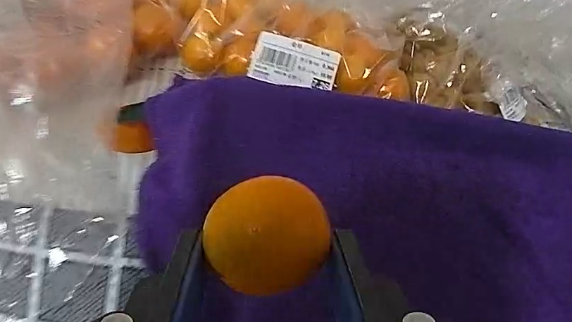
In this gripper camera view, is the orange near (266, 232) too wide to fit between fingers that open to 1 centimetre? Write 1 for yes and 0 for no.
1
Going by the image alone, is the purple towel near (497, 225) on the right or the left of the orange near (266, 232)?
right
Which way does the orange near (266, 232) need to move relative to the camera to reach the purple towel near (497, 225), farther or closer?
farther
